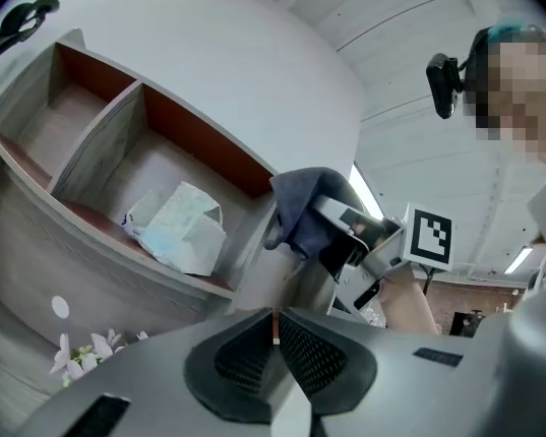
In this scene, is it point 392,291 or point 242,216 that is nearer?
point 392,291

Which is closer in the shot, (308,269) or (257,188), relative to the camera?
(257,188)

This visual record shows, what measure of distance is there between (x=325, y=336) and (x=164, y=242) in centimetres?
19.0

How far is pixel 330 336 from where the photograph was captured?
0.059m

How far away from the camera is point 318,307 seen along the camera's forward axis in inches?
13.81

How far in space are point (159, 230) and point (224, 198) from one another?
7.22 inches

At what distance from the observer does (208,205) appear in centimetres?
18.3

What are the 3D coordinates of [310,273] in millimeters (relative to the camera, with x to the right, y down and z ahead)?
(114, 167, 436)

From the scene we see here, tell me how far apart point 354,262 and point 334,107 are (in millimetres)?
817

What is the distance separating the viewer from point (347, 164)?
667 millimetres

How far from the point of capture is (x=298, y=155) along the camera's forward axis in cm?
48.7

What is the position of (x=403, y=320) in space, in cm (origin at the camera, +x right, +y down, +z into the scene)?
(16.1, 12.2, 12.9)

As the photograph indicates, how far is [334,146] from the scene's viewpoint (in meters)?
0.614

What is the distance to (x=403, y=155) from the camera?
147.3cm

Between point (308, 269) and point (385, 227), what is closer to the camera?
point (385, 227)

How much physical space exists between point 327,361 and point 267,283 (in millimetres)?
355

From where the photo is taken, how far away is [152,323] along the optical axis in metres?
0.225

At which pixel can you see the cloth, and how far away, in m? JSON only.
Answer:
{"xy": [299, 207], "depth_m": 0.198}
